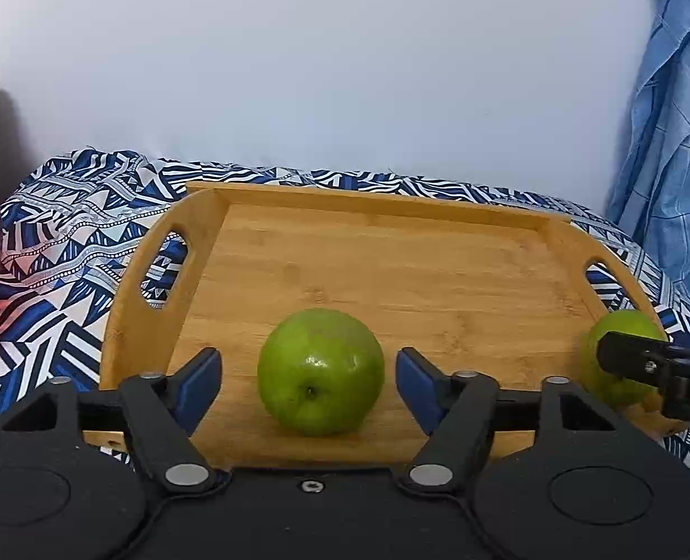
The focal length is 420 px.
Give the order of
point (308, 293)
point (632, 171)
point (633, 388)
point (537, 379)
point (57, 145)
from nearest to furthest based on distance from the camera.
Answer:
point (633, 388) → point (537, 379) → point (308, 293) → point (57, 145) → point (632, 171)

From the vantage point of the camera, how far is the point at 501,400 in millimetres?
97

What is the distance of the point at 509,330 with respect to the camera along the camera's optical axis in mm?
267

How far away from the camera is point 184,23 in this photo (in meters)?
0.40

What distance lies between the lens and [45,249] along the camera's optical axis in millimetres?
299

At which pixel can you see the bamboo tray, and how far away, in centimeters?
(370,259), 31.3 centimeters

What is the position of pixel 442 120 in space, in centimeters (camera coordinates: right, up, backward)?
(12.9, 20.5, -50.1)

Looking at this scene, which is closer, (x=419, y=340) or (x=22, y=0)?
(x=419, y=340)

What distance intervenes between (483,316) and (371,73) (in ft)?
1.10

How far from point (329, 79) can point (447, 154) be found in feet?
0.61

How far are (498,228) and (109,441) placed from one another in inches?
14.07

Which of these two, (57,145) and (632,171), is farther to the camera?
(632,171)

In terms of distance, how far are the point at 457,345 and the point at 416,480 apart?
7.82 inches

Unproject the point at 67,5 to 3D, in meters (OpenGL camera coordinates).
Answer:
(-0.344, 0.344, -0.348)

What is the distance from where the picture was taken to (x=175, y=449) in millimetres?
67

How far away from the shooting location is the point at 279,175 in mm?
473

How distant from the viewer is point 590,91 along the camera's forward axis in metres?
0.48

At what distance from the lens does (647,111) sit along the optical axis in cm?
46.1
